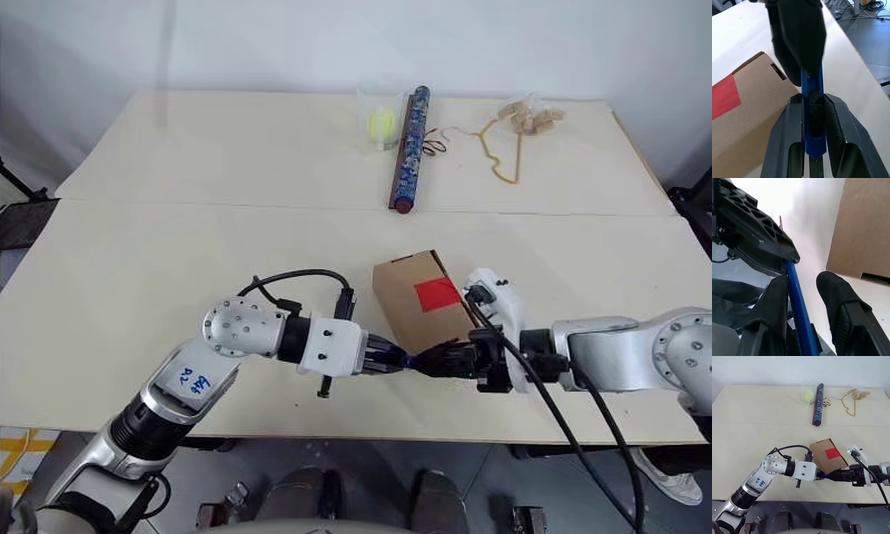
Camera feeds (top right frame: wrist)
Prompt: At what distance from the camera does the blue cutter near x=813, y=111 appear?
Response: 8.9 centimetres

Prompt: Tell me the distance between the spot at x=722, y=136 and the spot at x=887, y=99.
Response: 19.0 centimetres

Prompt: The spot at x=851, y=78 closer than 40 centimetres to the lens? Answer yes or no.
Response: yes

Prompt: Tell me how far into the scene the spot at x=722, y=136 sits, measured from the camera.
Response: 11.4 centimetres

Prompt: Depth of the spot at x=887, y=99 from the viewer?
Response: 18.8 centimetres

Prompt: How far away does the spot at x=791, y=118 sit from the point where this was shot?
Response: 6.7 centimetres

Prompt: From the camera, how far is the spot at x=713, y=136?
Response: 11.6 centimetres

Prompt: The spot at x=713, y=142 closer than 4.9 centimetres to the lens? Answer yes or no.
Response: no

